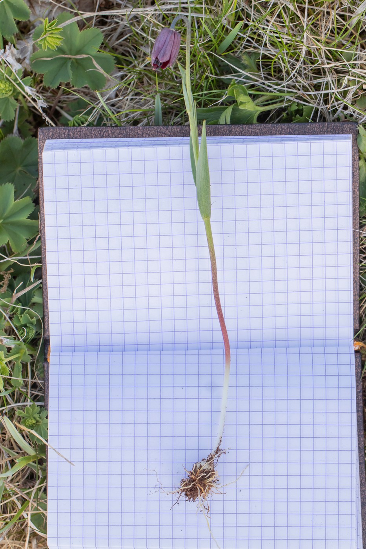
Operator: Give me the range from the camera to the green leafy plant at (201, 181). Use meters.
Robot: ~0.255 metres
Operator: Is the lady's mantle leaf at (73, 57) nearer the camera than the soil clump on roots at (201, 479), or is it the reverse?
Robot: The soil clump on roots
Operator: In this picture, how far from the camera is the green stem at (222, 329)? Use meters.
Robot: ~0.268 metres
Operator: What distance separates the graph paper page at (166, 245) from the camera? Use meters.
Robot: ~0.281 metres
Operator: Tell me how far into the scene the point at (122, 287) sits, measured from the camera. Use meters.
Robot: ~0.282 metres
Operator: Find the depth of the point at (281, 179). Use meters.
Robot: ~0.279 metres
